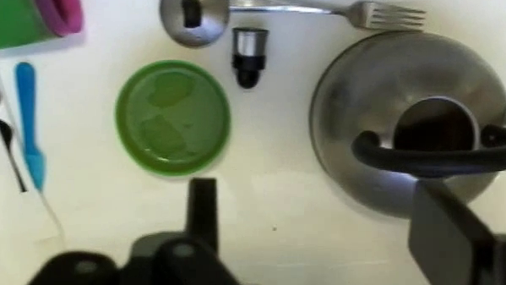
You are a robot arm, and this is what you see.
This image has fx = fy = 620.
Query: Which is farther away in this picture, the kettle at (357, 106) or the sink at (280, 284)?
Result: sink
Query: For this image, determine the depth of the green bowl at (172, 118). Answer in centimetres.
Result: 64.3
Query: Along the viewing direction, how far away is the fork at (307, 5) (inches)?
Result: 25.1
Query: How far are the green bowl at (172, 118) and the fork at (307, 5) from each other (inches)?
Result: 7.1
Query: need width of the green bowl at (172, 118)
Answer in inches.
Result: 4.7
